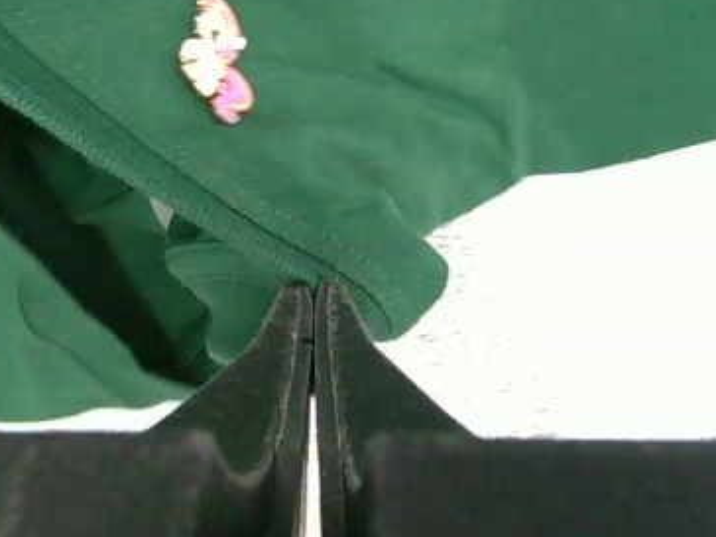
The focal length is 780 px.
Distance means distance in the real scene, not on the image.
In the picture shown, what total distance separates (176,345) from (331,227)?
128 mm

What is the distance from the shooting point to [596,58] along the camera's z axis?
251mm

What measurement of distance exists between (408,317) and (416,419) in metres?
0.076

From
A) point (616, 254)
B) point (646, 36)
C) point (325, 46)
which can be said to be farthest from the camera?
point (616, 254)

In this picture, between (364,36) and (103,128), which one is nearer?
(103,128)

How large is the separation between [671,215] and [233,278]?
16.4 cm

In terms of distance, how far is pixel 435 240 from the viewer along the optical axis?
0.912ft

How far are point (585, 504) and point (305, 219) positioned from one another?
130 mm

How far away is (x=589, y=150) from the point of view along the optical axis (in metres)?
0.265

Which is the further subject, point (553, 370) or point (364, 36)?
point (553, 370)

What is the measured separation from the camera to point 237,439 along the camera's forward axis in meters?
0.078

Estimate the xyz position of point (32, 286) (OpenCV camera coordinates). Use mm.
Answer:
(-106, 6, 248)

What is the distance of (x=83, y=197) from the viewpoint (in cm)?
25.4

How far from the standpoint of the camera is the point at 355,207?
169mm

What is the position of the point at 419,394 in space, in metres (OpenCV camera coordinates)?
(0.007, 0.015, 0.095)

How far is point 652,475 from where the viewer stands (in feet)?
0.113

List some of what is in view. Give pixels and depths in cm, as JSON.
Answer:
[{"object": "brooch", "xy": [217, 58], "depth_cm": 18.2}]

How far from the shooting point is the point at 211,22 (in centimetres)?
18.8
